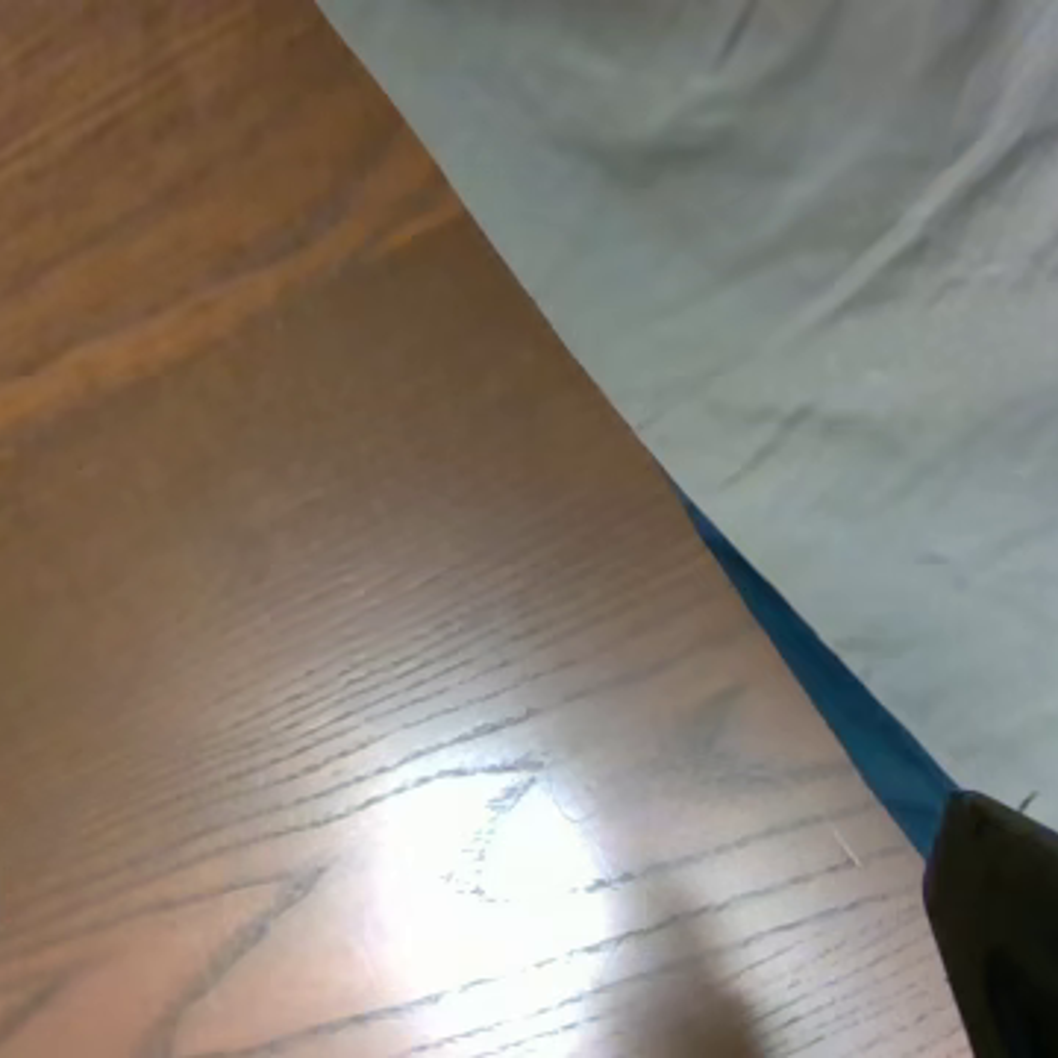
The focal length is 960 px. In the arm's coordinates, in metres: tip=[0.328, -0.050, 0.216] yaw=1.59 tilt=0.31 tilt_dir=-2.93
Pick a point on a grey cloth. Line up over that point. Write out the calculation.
Grey cloth: at (950, 251)
Going straight down, the gripper lands at: (495, 545)
Offset right in the picture ~ 0.139 m
Offset up in the picture ~ 0.095 m
Picture right, in the arm's axes = (cos(yaw), sin(yaw)) = (cos(1.59), sin(1.59)) = (-0.019, 1.000)
Picture up, in the arm's axes = (-sin(yaw), cos(yaw)) = (-1.000, -0.019)
Move = offset right * picture right + offset up * picture up = 0.139 * (-0.019, 1.000) + 0.095 * (-1.000, -0.019) = (-0.098, 0.137) m
New position = tip + move = (0.328, -0.050) + (-0.098, 0.137) = (0.230, 0.087) m
Length of the move = sqrt((-0.098)**2 + 0.137**2) = 0.168 m
Lined up already (within 0.02 m)? 0.168 >= 0.02, so no
